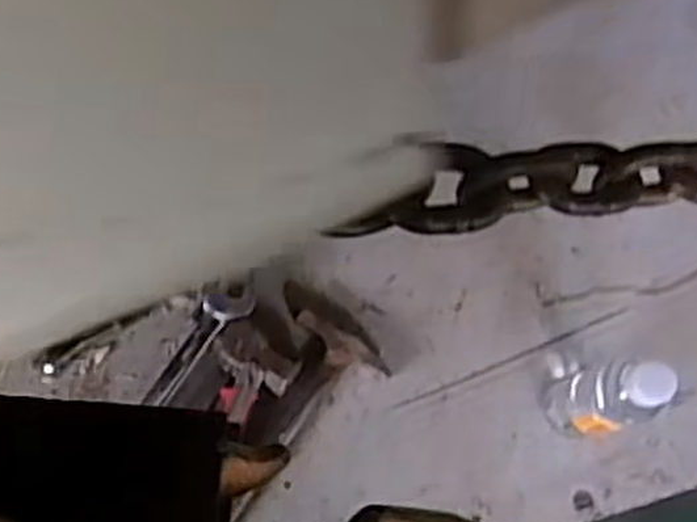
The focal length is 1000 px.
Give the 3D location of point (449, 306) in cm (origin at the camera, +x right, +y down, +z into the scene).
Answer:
(9.2, 4.4, 94.0)

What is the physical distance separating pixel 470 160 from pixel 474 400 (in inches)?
19.69

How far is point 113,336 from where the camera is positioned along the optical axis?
90.5cm

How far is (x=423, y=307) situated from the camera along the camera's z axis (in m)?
0.937

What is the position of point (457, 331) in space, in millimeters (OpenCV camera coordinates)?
(99, 66, 932)

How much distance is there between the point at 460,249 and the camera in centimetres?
95.7

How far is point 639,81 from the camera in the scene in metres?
1.000

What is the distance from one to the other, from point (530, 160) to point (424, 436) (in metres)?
0.495

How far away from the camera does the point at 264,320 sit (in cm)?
92.2

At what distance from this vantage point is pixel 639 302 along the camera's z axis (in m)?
0.957

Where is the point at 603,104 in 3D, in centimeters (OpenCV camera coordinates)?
(23.8, -14.5, 98.8)

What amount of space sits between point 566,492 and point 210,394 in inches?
12.96

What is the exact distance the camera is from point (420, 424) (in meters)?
0.900

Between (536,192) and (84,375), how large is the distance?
55.1 centimetres

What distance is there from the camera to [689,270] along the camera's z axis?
97.0 centimetres

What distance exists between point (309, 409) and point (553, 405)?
22.0cm

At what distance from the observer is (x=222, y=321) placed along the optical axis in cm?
86.9

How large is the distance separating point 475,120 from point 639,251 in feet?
0.652
